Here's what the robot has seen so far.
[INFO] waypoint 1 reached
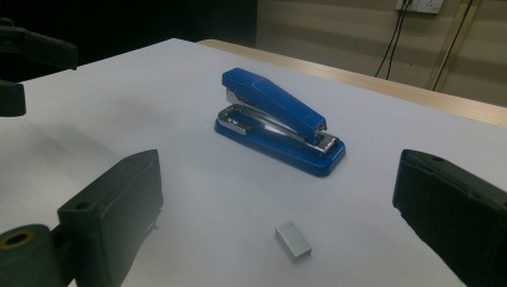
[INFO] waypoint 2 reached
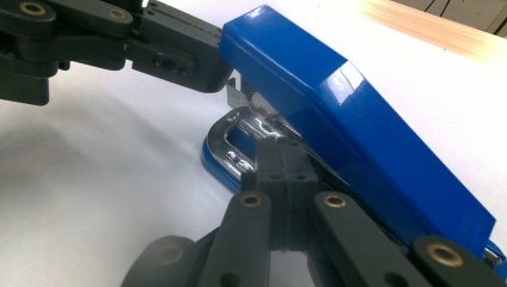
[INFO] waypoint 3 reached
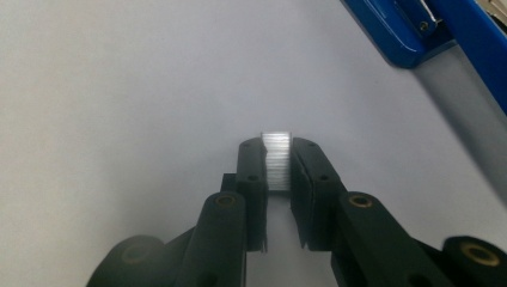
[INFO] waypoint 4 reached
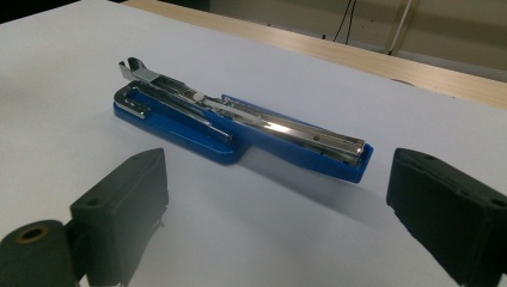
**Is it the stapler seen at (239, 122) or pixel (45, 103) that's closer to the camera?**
stapler seen at (239, 122)

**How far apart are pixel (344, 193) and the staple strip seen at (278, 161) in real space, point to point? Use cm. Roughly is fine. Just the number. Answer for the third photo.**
3

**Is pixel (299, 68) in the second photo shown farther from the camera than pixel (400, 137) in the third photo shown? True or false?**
False.

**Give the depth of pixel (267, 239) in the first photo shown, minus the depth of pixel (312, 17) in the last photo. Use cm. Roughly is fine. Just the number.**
-113

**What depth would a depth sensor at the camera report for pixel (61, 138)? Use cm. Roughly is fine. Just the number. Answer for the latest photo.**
21

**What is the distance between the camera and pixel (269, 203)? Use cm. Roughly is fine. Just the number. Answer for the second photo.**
7

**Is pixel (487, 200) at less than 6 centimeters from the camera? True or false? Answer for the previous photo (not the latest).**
False.

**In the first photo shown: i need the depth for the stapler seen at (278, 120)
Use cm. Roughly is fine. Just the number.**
24

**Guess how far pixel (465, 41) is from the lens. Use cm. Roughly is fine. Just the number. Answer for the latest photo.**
108

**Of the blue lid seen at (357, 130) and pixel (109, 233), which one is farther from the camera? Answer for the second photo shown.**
pixel (109, 233)

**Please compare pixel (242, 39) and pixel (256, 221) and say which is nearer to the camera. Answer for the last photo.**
pixel (256, 221)

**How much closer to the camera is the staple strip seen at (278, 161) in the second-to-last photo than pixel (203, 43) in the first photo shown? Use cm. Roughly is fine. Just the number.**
52

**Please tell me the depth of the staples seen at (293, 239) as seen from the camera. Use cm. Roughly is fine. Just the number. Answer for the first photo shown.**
17

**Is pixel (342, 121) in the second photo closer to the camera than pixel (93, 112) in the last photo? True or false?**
True.

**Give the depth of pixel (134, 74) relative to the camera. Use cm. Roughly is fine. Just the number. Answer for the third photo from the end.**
18

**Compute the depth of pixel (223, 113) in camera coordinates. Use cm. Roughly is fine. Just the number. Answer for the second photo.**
16

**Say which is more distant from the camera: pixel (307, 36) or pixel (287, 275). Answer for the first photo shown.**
pixel (307, 36)

